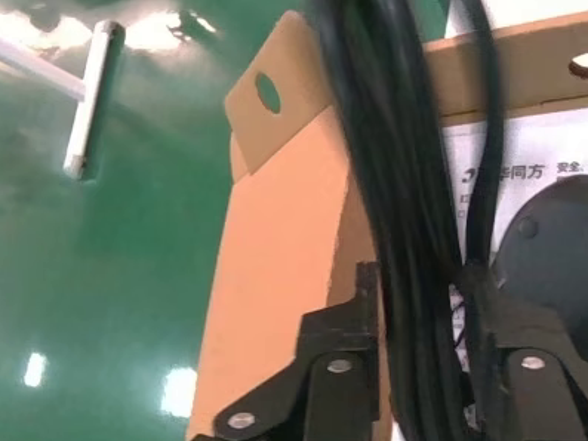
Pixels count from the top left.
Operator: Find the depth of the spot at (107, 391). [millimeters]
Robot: 1499 millimeters
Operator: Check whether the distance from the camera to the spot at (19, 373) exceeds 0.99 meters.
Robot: yes
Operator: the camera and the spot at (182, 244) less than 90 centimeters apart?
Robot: no
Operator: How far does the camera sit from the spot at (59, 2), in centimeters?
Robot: 211 centimeters
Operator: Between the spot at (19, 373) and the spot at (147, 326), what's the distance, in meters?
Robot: 0.44 meters
